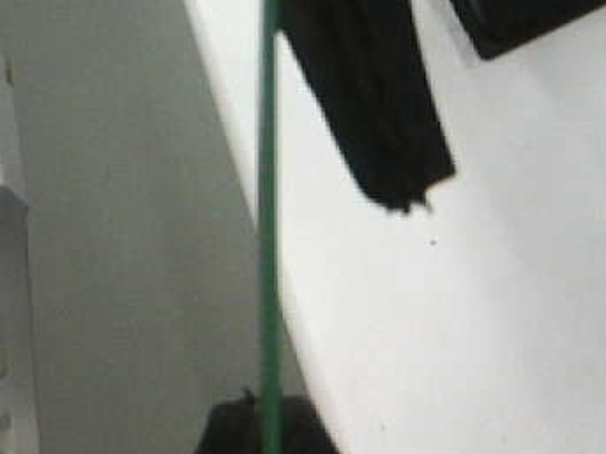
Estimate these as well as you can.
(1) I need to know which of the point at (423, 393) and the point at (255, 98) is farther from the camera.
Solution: The point at (255, 98).
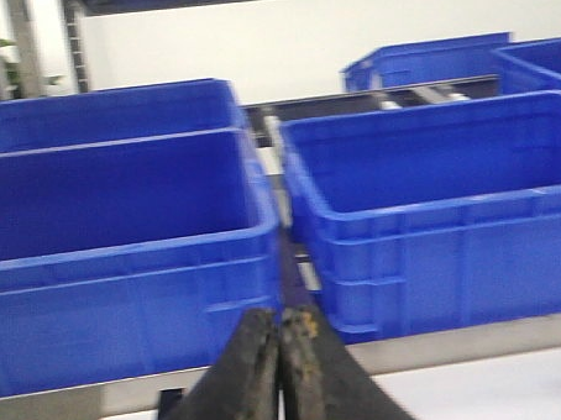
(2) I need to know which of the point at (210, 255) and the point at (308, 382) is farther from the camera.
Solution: The point at (210, 255).
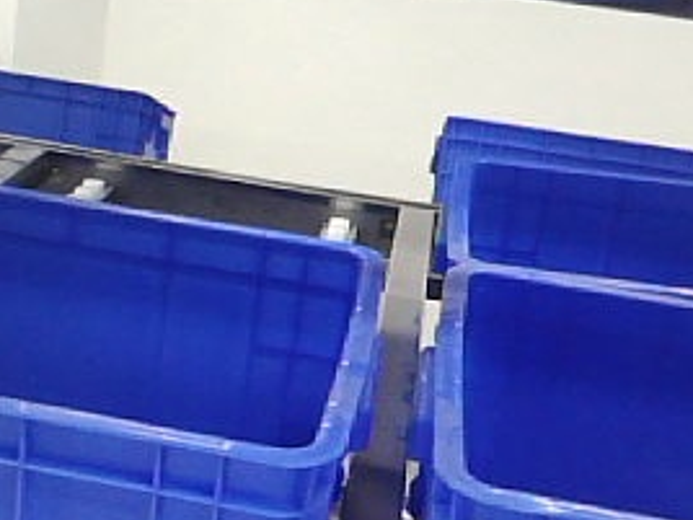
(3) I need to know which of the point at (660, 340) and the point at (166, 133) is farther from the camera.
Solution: The point at (166, 133).
